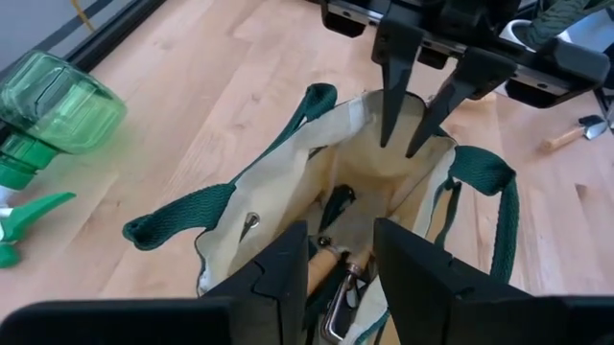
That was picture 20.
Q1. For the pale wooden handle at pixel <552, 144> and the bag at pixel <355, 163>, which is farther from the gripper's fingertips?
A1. the pale wooden handle

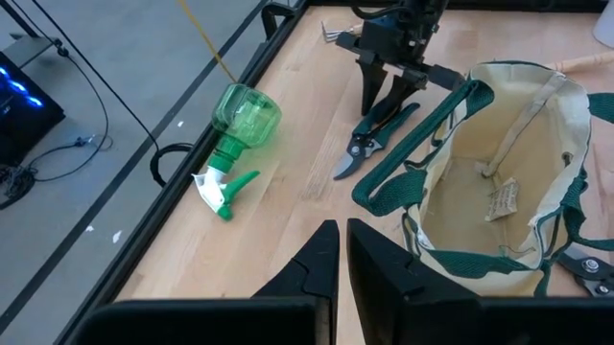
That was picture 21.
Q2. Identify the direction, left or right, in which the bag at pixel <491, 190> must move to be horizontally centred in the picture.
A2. left

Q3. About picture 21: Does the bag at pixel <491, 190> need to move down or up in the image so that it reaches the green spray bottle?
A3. up

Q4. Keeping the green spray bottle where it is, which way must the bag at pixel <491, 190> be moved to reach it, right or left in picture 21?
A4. left

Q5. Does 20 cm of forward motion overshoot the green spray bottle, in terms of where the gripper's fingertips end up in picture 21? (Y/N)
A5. N

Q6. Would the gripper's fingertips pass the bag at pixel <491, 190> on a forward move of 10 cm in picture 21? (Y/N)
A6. N

